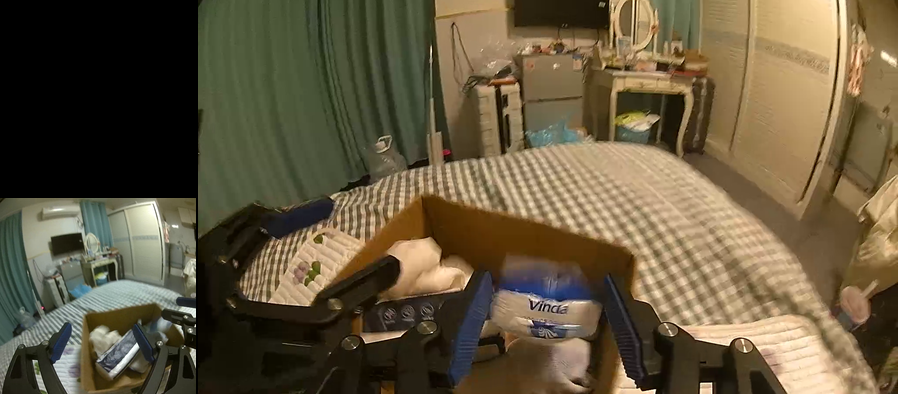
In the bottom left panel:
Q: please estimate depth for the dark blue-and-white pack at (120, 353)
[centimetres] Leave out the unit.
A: 15.2
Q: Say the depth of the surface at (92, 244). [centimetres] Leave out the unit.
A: 203.1
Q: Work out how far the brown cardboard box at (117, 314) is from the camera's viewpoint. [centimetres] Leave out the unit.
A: 24.2
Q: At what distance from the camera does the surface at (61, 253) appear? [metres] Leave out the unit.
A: 1.665
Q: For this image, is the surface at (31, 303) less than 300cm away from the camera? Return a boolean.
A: true
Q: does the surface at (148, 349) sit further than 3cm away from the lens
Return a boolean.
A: true
